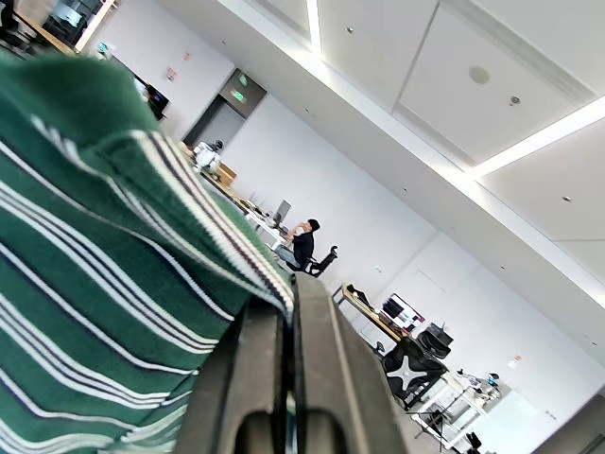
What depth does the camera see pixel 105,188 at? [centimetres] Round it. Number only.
8

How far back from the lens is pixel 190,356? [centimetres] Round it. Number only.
11

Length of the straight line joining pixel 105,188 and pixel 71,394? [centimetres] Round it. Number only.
8

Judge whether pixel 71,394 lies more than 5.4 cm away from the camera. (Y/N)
Y

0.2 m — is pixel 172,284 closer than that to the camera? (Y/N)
Y

